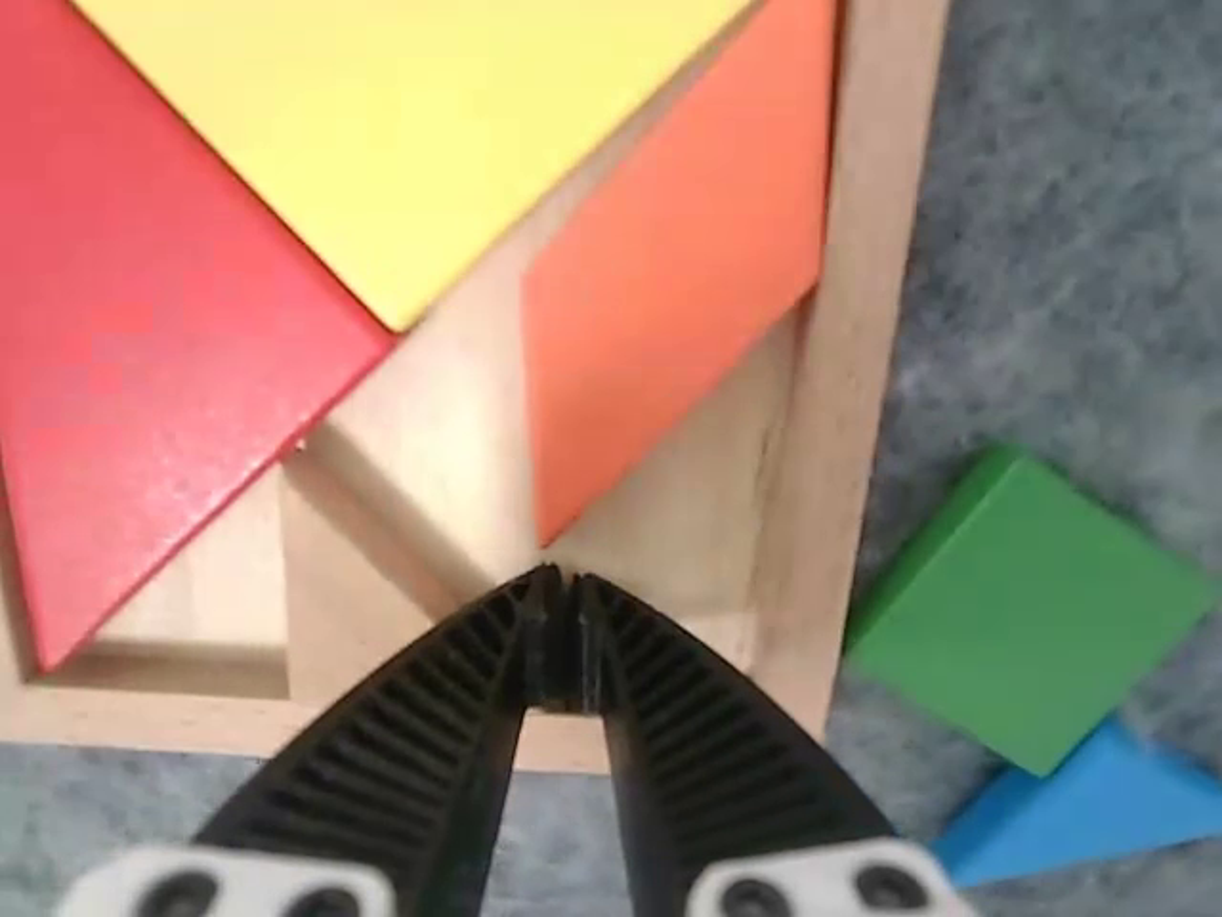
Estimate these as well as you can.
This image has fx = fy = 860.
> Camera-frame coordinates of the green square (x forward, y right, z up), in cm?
[11.4, 5.2, -2.1]
